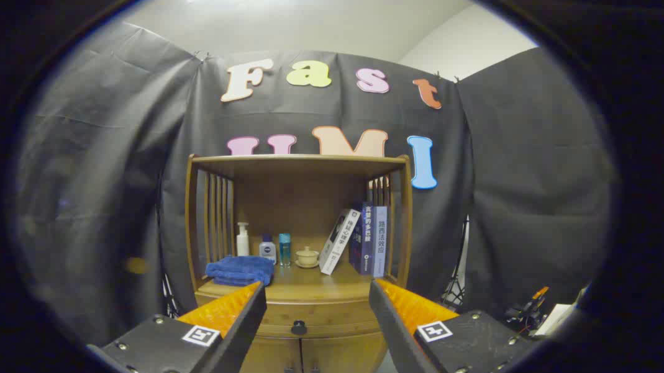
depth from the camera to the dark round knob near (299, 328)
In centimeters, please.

Roughly 35.7 cm.

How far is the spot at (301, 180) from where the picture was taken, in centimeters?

Roughly 80.5 cm.

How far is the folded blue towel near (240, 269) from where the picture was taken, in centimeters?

Roughly 45.4 cm.

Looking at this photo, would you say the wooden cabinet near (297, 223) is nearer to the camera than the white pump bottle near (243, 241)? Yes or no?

No.

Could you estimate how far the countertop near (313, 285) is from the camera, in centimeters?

Roughly 50.4 cm.

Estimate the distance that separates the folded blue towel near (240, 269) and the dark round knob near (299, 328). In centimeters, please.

Roughly 23.5 cm.

